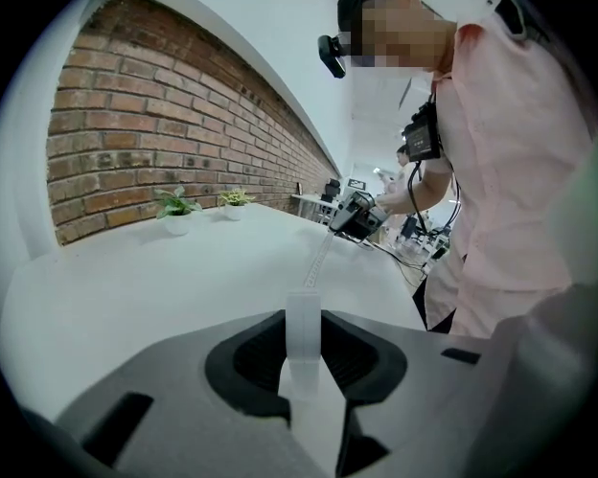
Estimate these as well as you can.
Operator: Given the spot at column 302, row 327 and the surface at column 171, row 231, return the one closer to the camera.
Robot: The spot at column 302, row 327.
Operator: Tell which is farther away: the surface at column 375, row 160 or the surface at column 258, row 335.
Robot: The surface at column 375, row 160.
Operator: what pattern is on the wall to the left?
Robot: rows of reddish-brown bricks
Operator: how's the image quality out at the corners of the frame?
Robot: The corners are dark from the fisheye lens vignetting.
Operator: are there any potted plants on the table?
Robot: Yes, there are two small green plants in white pots.
